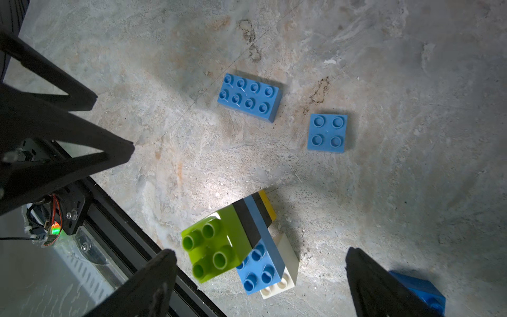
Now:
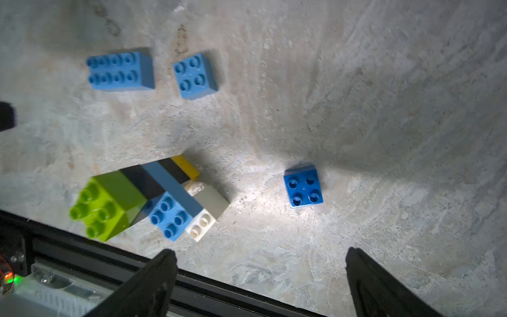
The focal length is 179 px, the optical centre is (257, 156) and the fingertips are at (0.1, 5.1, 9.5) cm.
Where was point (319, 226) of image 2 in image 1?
out of view
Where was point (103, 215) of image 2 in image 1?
[222, 261]
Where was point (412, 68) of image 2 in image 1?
out of view
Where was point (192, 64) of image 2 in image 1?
[335, 124]
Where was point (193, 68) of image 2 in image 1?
[334, 127]
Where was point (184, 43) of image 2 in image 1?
[323, 95]
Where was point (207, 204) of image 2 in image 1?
[287, 262]
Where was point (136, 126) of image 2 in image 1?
[237, 148]
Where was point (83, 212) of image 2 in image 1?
[196, 244]
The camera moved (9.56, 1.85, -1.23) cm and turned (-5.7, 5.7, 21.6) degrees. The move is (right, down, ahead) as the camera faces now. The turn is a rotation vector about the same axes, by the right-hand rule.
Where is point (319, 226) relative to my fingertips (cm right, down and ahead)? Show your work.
Same point in image 1: out of view, so can't triangulate
Depth ≈ 19.6 cm
Right of the camera ≈ 6.7 cm
Down from the camera ≈ 7.2 cm
Offset = (right, down, depth) − fingertips = (6.7, 7.2, 19.6) − (0.1, 5.1, 9.5) = (6.6, 2.1, 10.1) cm
Would closing now pinch that exact spot? no
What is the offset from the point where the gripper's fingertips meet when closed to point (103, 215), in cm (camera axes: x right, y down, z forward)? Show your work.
Same point in image 1: (222, 261)
Lens distortion: small
Without the rotation = (222, 261) rotated by (5.7, -5.7, -21.6) degrees = (243, 248)
Disparity in x = 243 − 103 = 140 px
Pixels from centre = 243 − 257 = -14 px
Depth = (focal length × move right − pixels from centre × move ahead) ÷ disparity = (179 × 9.56 − (-14) × (-1.23)) ÷ 140 = (1711.24 − 17.22) ÷ 140 = 1694.02 ÷ 140 = 12.1 cm
Right of the camera ≈ -10.5 cm
Down from the camera ≈ 3.7 cm
Offset = (right, down, depth) − fingertips = (-10.5, 3.7, 12.1) − (0.1, 5.1, 9.5) = (-10.6, -1.4, 2.6) cm
Would closing now pinch that exact spot? no
